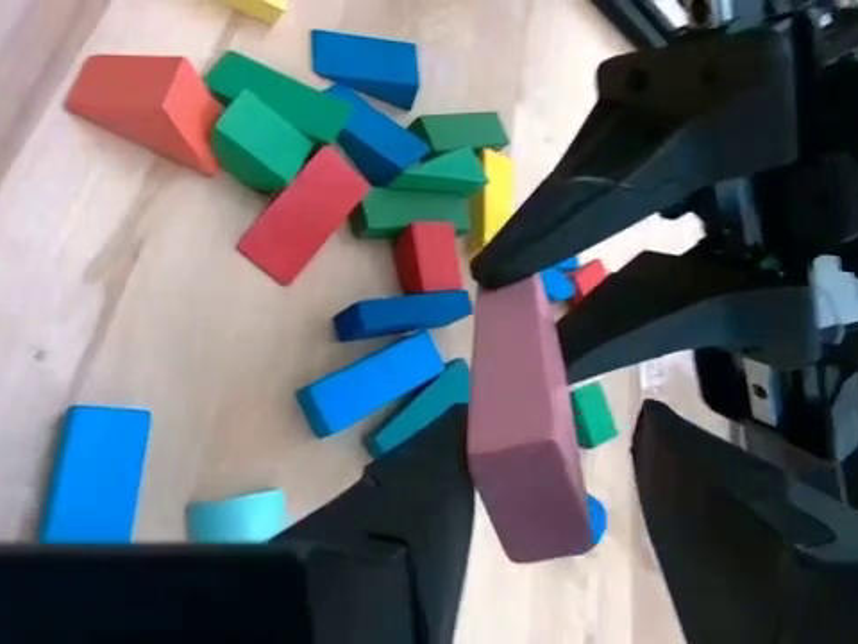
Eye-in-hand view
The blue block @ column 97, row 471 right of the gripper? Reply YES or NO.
NO

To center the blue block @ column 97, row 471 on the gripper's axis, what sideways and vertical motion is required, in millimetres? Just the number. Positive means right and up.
(-146, -57)

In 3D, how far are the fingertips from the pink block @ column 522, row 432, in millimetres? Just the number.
22

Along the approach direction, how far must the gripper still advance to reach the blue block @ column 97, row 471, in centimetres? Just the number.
6.6

